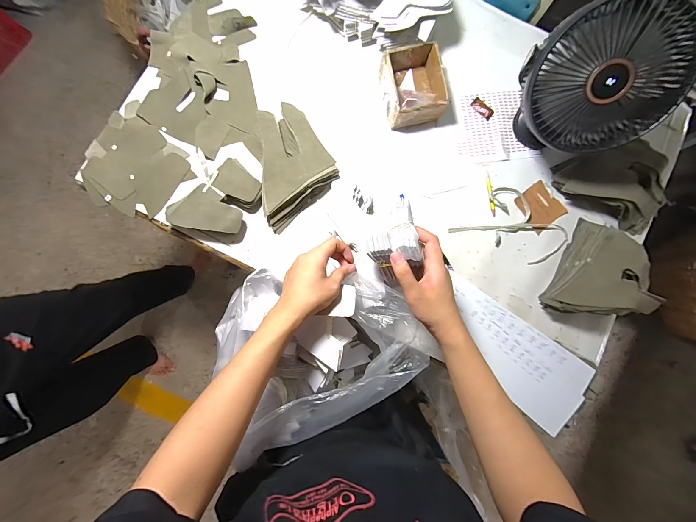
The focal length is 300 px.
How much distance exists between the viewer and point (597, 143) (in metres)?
0.469

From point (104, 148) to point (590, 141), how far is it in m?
0.831

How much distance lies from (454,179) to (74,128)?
188.7cm

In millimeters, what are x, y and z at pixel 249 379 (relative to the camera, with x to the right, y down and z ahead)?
(-116, 140, 349)

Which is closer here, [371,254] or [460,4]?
[371,254]

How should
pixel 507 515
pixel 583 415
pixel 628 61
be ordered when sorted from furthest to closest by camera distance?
pixel 583 415
pixel 628 61
pixel 507 515

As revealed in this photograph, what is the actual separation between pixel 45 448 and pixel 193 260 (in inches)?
41.52

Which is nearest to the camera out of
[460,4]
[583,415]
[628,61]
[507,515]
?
[507,515]

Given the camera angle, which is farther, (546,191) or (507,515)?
(546,191)

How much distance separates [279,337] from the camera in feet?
1.247

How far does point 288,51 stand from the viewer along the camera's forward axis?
0.595 metres

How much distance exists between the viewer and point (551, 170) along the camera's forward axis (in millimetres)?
599

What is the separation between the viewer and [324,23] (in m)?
0.605

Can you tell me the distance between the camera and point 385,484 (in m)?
0.318

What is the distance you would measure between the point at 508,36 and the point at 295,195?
22.31 inches

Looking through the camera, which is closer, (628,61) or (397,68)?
(628,61)

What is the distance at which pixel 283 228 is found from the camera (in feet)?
1.822

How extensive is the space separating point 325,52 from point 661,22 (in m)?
0.517

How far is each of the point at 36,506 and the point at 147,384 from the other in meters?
0.779

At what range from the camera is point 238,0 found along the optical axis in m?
0.586

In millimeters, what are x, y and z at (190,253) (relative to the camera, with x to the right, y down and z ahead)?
(-713, -33, 1334)

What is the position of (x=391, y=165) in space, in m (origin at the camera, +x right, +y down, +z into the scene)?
(0.086, -0.190, 0.591)

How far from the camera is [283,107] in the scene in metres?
0.548
